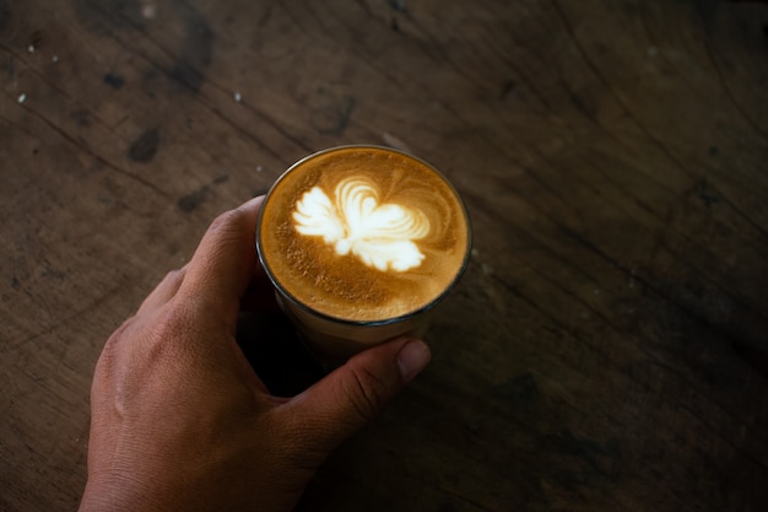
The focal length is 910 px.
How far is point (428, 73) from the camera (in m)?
0.47
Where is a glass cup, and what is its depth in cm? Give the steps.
Pixel: (362, 246)
Endpoints: (284, 310), (443, 177)
Apparent span = √((443 − 284)² + (310 − 177)²) = 207 px
Physical span ≈ 8.2 cm
Distance = focal length × physical span ÷ apparent span = 910 × 8.2 ÷ 207 = 36.0 cm
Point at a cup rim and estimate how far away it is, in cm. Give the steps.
Pixel: (378, 321)
Endpoints: (255, 232), (471, 252)
Apparent span = √((471 − 255)² + (252 − 232)²) = 217 px
Physical span ≈ 8.1 cm
Distance = focal length × physical span ÷ apparent span = 910 × 8.1 ÷ 217 = 34.0 cm
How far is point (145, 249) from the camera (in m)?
0.41
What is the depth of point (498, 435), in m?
0.39
